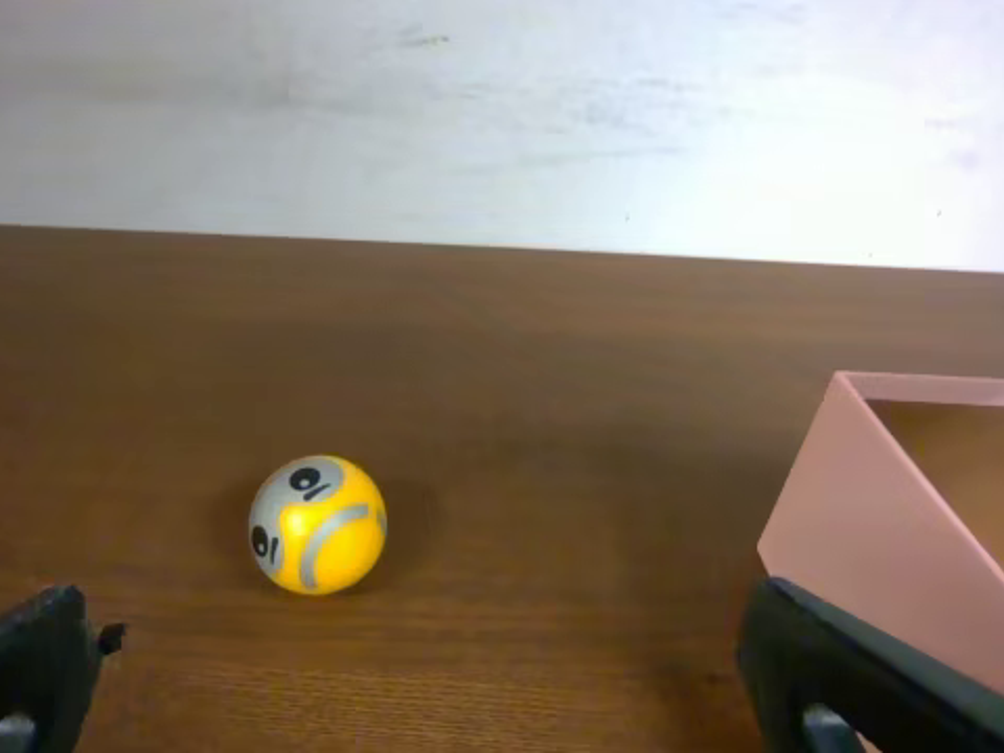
| camera-to-yellow toy distance | 27.4 centimeters |
| the yellow toy grip opening | 5.7 centimeters |
| the box at pixel (931, 523) / the yellow toy at pixel (318, 511) distance | 21.2 centimeters |
